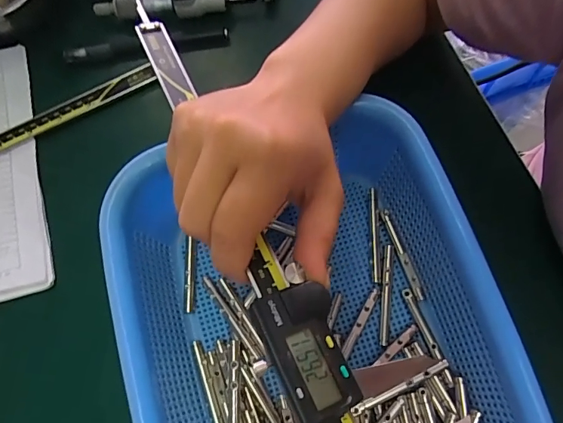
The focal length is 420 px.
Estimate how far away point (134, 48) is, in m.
0.363
